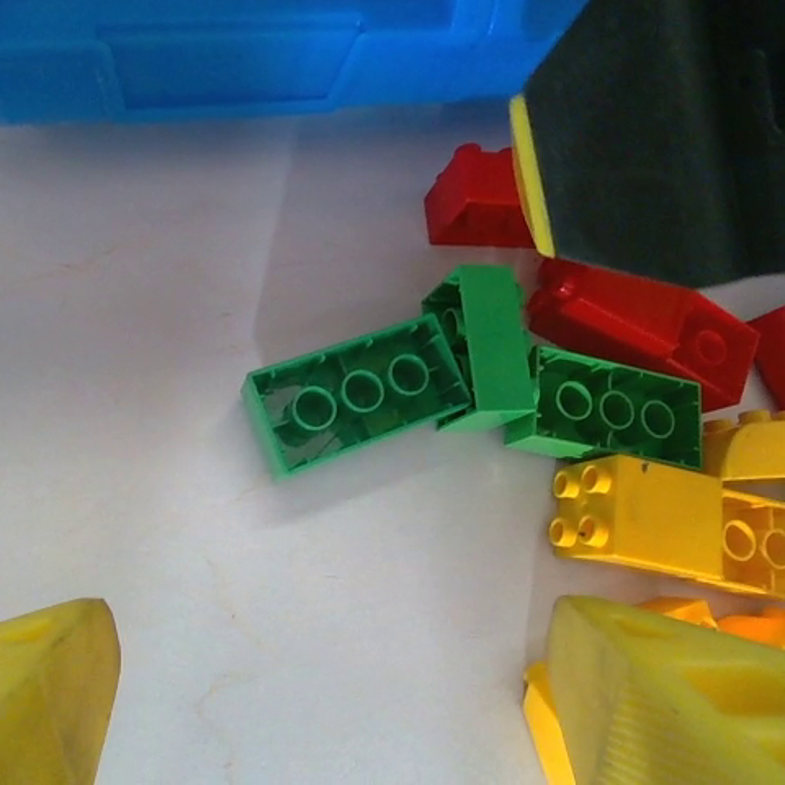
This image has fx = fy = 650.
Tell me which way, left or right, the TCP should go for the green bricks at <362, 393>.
right
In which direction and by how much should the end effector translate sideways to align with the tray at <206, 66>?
Probably 3.5 cm left.
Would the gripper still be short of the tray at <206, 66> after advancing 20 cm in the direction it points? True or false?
False.
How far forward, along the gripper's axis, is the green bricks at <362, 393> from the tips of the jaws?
Something like 10.8 cm.
